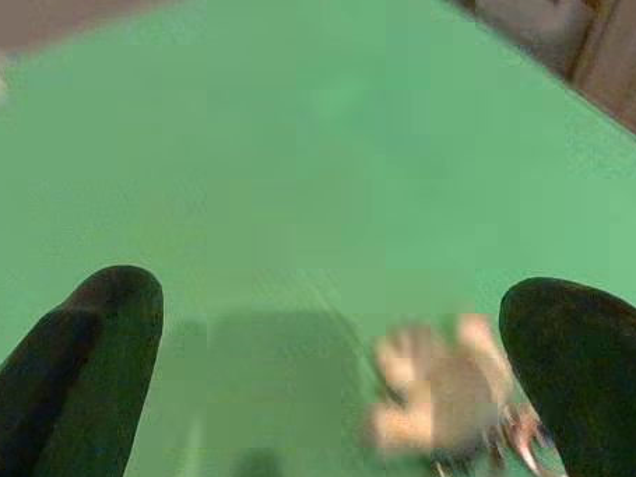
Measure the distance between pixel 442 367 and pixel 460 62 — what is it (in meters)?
0.164

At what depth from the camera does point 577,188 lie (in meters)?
0.221

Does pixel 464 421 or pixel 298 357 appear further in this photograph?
pixel 298 357

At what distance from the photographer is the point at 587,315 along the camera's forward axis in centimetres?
8.3

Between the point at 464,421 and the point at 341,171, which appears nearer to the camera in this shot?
the point at 464,421

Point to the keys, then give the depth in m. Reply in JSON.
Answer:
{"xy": [459, 414], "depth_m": 0.151}

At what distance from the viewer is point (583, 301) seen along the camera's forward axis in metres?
0.087

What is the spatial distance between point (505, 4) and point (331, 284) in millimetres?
823

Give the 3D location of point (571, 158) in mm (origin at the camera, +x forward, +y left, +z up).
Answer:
(230, -101, 32)

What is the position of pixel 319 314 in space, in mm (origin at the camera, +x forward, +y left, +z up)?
(194, 0, -26)

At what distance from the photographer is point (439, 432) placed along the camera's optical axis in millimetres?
150

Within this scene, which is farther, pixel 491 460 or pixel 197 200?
pixel 197 200

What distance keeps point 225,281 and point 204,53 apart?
141mm

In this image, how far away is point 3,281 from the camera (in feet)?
0.690

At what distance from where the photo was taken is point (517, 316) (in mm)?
100

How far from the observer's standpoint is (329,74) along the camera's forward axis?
10.69 inches

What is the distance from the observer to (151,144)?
250mm

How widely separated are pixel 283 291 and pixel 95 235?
0.081 metres
